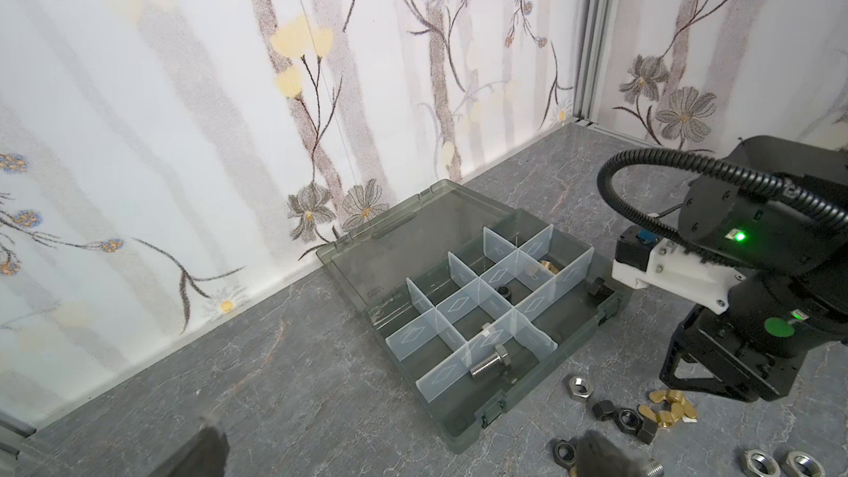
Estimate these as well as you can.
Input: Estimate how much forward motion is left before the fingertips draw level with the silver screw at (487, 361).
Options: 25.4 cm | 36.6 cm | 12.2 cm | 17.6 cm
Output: 25.4 cm
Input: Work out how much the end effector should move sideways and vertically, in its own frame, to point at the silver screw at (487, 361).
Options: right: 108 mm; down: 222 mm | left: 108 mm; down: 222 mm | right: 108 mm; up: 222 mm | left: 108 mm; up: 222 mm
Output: right: 108 mm; down: 222 mm
